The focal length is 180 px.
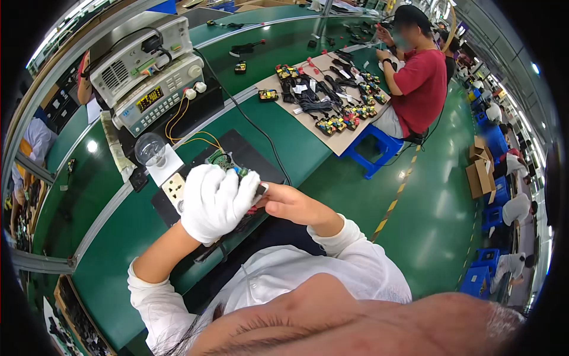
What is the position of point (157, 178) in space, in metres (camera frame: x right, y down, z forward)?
(-0.301, -0.016, 0.371)

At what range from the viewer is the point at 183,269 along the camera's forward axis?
339 mm

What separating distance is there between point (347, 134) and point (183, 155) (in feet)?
1.56

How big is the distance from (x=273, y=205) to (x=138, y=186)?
396 mm

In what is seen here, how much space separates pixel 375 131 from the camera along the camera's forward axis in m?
1.04

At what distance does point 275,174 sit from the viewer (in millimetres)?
423

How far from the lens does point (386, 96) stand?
623 millimetres

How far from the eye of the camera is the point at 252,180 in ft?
0.68

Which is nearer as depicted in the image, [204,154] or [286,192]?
[286,192]

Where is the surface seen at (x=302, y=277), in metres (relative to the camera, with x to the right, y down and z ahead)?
(0.034, 0.148, 0.264)

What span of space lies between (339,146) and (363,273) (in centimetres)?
37.4

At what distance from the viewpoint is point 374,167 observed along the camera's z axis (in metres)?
1.31

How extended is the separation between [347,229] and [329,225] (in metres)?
0.07

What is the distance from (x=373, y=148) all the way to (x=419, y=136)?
35.27 inches

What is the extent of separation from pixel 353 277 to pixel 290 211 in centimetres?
13.3

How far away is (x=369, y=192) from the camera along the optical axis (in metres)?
1.33

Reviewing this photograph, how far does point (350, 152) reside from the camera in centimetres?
126.5

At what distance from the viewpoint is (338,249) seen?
380mm

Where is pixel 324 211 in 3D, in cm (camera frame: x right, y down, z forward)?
(7.4, 4.4, 29.9)
